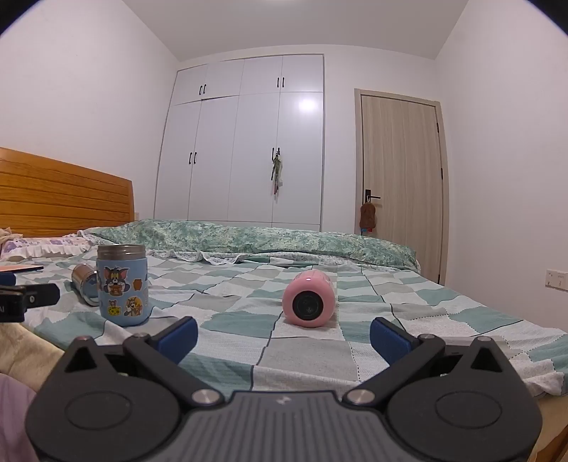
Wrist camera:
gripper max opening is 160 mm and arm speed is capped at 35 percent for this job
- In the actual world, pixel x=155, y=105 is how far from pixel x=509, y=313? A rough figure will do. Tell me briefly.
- My estimate is 3653 mm.
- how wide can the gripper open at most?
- 160 mm
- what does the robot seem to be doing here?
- handling cups on a bed
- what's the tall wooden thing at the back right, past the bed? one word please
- door
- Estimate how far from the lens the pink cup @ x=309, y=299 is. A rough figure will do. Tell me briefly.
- The depth is 392 mm.
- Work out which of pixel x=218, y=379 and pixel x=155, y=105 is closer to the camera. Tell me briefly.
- Pixel x=218, y=379, it seems.
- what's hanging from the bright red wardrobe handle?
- the wardrobe is white, not red; something greenish hangs there
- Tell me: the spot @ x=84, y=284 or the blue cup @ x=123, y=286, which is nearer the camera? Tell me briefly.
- Going with the blue cup.
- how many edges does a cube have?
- 12 edges
